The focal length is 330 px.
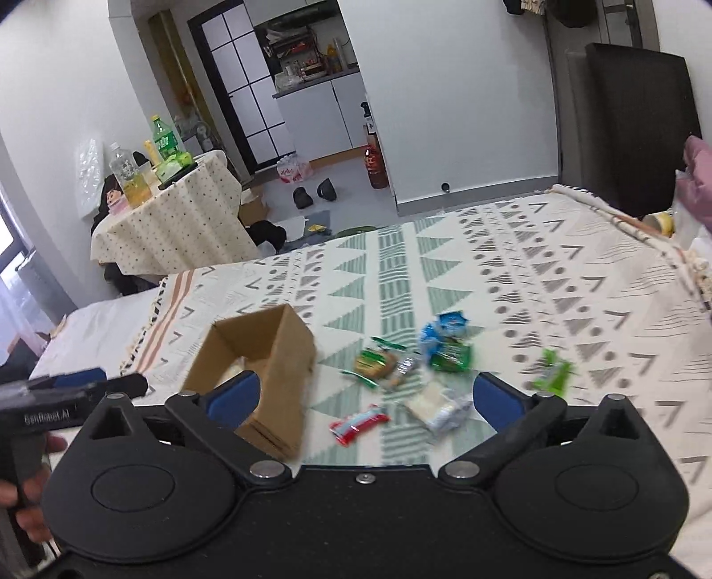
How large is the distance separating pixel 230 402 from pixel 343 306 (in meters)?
0.499

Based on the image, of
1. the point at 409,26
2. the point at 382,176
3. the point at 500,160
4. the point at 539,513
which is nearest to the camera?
the point at 539,513

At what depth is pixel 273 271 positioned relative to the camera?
775mm

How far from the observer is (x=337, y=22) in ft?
7.597

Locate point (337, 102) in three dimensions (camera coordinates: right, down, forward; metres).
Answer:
(-0.232, -1.579, 2.429)

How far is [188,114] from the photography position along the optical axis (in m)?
2.715

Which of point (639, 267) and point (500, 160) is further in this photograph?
point (500, 160)

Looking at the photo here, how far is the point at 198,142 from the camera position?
8.874ft

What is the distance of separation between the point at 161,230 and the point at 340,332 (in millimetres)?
731

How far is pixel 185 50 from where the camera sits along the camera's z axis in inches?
93.50

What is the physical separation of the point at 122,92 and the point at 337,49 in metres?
2.022

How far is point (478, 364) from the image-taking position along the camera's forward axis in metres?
0.421

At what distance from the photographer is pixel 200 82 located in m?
2.630

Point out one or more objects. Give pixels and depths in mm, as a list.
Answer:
- green-edged cracker pack (375, 364): 450 mm
- light green packet (551, 372): 344 mm
- red wrapper (359, 422): 392 mm
- pale wrapped cake (438, 408): 357 mm
- blue packet (445, 330): 454 mm

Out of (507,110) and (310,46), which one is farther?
(310,46)

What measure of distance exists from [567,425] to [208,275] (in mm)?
925

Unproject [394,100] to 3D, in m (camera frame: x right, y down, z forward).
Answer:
(0.141, -0.906, 1.380)

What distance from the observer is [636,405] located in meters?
0.278
